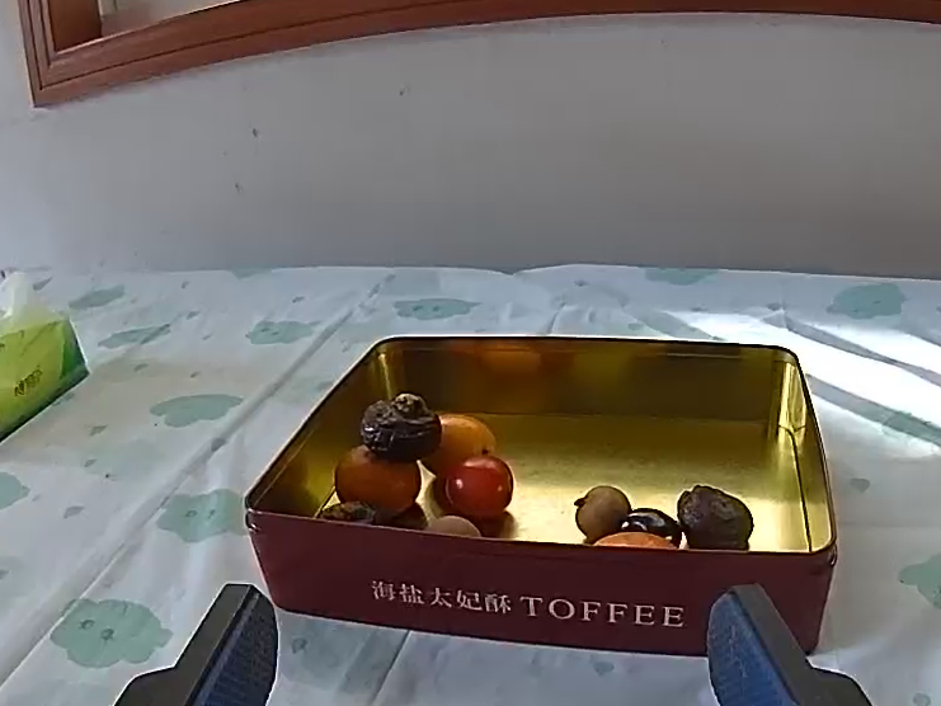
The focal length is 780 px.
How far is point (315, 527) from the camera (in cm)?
29.6
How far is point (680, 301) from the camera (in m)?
0.583
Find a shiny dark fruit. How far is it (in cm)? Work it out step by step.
Location: (400, 428)
Opposite edges: (360, 428), (441, 428)
Size in pixels = 441 - 360 = 81 px
True size ≈ 3.8 cm
Distance = focal length * true size / size in pixels = 780 * 3.8 / 81 = 36.6 cm
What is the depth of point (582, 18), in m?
0.678
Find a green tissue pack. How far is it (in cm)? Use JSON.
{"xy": [19, 353], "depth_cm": 50.7}
